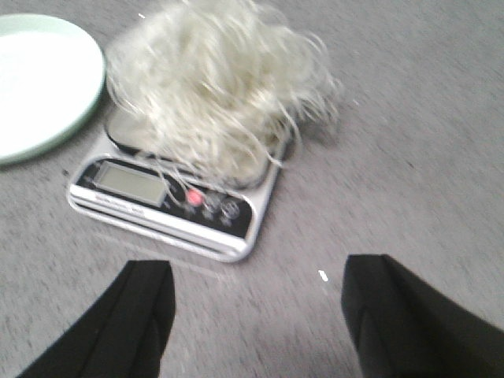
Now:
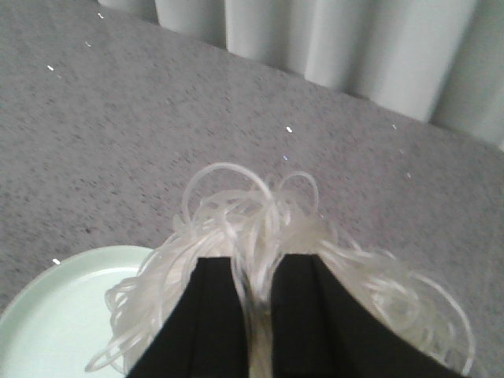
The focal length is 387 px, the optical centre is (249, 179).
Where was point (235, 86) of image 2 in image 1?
out of view
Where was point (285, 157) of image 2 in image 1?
out of view
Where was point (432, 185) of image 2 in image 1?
out of view
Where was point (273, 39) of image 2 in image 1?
out of view
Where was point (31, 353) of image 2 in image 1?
out of view
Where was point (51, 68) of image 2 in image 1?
out of view
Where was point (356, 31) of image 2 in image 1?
out of view
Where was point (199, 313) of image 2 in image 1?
on the gripper
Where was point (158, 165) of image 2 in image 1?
out of view
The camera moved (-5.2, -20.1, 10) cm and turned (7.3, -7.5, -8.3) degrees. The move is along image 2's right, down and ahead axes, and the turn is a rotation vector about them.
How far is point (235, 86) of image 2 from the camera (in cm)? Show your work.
In image 1: out of view, so can't triangulate
Depth: about 54.8 cm
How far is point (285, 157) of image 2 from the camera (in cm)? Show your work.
In image 1: out of view, so can't triangulate
Depth: about 46.2 cm
